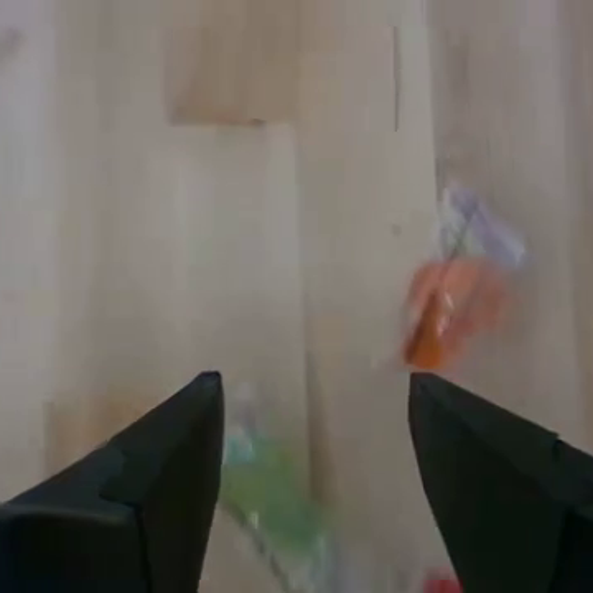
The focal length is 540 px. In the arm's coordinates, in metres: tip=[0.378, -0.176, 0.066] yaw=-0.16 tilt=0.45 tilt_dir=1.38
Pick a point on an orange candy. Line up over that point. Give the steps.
Orange candy: at (448, 308)
Where the gripper would land: (298, 380)
Gap right in the picture ≈ 0.045 m
Gap up in the picture ≈ 0.021 m
Picture right, in the arm's axes = (cos(yaw), sin(yaw)) = (cos(-0.16), sin(-0.16)) = (0.987, -0.159)
Picture up, in the arm's axes = (-sin(yaw), cos(yaw)) = (0.159, 0.987)
Move = gap right * picture right + gap up * picture up = 0.045 * (0.987, -0.159) + 0.021 * (0.159, 0.987) = (0.048, 0.014) m
Goal = tip + move = (0.378, -0.176) + (0.048, 0.014) = (0.426, -0.162) m
Length of the move = sqrt(0.048^2 + 0.014^2) = 0.050 m
Already lined up (within 0.02 m)? 0.050 >= 0.02, so no
